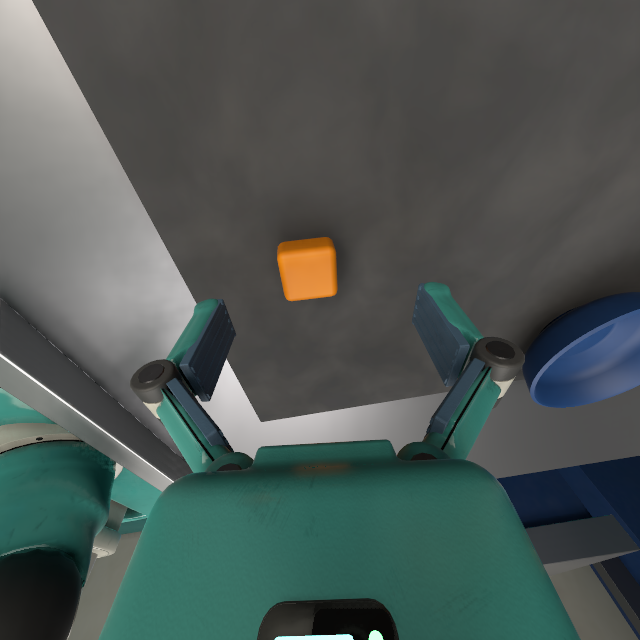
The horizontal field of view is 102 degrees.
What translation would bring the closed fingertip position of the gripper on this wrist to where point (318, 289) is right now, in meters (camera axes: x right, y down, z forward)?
(-0.002, -0.011, 0.004)

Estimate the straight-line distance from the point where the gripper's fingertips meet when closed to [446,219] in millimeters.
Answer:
84

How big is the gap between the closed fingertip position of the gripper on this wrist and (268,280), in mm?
40

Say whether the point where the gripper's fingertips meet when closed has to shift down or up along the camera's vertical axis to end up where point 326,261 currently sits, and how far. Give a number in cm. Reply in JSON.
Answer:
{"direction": "up", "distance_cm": 2.4}

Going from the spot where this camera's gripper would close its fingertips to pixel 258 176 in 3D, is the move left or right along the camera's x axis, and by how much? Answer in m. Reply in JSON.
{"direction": "left", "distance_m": 0.029}

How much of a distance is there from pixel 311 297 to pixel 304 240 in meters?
0.030

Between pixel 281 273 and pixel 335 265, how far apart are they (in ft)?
0.092

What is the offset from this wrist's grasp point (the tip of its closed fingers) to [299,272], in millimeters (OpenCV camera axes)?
(-11, -19, -4)

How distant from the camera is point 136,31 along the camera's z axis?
8.8 cm

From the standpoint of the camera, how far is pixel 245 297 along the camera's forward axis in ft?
0.524

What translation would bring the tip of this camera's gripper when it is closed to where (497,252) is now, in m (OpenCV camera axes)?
(0.107, -0.035, 0.021)

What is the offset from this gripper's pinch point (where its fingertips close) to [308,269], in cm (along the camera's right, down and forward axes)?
(-0.7, -2.0, -0.5)

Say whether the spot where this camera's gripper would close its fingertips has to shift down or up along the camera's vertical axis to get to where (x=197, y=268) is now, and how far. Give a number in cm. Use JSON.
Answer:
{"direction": "up", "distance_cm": 2.3}

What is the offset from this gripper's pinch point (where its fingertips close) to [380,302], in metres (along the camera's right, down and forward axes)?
(0.039, -0.006, 0.036)

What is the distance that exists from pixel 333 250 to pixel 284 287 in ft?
0.106

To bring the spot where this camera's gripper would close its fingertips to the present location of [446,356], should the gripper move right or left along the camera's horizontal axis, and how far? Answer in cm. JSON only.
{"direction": "right", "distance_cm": 4.9}

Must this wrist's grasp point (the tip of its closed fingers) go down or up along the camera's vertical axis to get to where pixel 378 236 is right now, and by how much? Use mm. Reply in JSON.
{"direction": "up", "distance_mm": 40}

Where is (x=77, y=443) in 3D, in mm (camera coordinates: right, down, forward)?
(-299, 152, 320)

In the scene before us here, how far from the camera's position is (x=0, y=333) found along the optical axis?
146 mm

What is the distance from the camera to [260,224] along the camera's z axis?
5.23 inches
